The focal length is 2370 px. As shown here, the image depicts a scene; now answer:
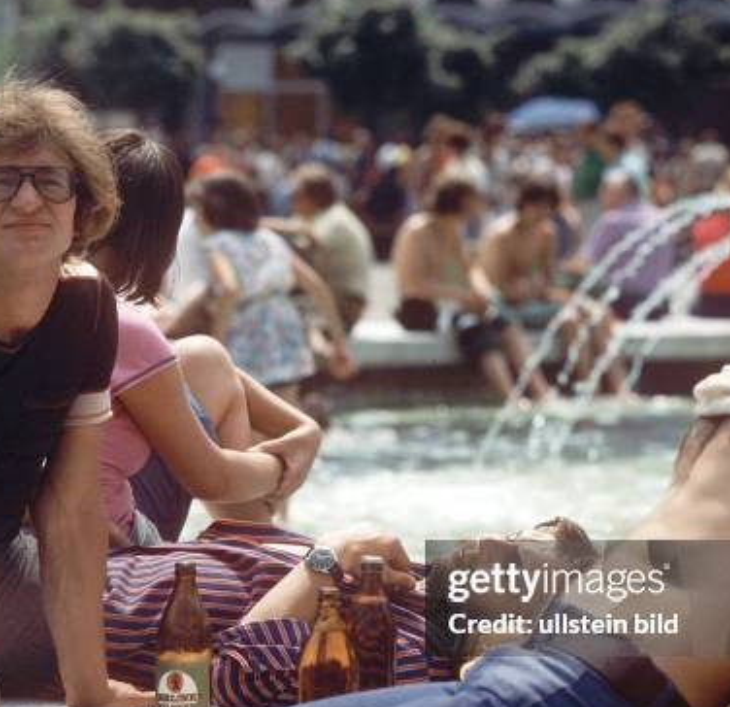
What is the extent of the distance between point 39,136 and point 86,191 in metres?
0.14

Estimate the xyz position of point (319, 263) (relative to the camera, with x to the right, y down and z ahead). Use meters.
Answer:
(-0.22, -0.44, 11.56)

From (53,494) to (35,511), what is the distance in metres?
0.05

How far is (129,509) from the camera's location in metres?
4.67

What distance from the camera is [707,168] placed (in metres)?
16.2

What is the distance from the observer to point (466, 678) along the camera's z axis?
3213mm

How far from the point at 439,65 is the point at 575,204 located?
1052 inches

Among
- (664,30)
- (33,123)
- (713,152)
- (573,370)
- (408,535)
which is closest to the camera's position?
(33,123)

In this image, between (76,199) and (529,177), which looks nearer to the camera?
(76,199)

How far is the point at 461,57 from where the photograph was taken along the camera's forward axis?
149 ft

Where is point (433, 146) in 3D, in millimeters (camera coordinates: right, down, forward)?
(580, -1740, 19981)

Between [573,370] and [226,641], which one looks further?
[573,370]

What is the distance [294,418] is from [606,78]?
126 feet

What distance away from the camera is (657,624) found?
317cm

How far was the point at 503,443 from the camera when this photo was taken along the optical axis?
38.3 ft

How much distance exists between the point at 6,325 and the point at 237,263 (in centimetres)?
500

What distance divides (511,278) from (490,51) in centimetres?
3291

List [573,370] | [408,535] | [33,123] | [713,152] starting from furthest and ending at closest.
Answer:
[713,152] → [573,370] → [408,535] → [33,123]

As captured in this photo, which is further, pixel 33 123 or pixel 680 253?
pixel 680 253

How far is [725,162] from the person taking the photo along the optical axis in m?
16.5

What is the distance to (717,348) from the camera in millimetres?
12958

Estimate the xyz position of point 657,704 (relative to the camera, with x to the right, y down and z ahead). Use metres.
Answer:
(0.39, 0.47, 3.15)

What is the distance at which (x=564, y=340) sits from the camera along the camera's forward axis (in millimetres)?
13264
